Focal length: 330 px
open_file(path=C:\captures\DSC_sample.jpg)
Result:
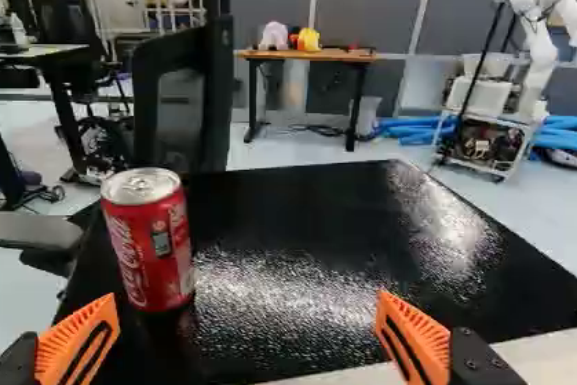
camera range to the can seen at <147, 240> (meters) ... 0.231
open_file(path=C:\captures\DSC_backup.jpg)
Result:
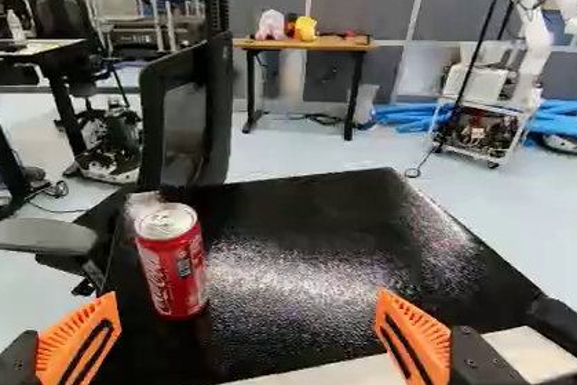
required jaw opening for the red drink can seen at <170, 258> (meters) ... 0.053
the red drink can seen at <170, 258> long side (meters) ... 0.115
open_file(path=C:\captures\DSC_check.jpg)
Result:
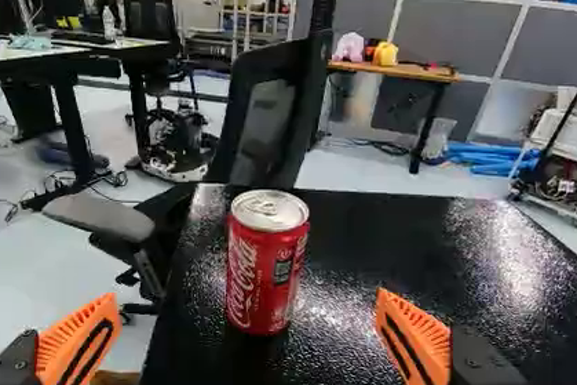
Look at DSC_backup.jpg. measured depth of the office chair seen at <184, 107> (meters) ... 0.657
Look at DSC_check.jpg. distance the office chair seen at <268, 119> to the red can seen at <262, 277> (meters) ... 0.460
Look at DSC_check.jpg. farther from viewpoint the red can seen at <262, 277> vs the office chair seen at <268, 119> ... office chair
